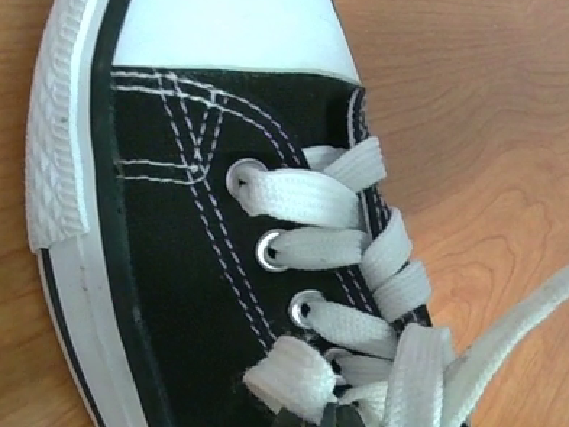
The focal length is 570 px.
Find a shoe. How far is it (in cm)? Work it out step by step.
Position in the image: (216, 239)
Opposite edges: (64, 348), (385, 205)
Size in the image = sqrt((385 - 64)^2 + (348 - 205)^2) = 351 px
True size: about 7.7 cm
Distance from the camera = focal length * true size / size in the image = 570 * 7.7 / 351 = 12.5 cm
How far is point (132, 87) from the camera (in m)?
0.113
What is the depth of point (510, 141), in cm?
31.8
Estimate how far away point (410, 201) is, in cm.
23.4
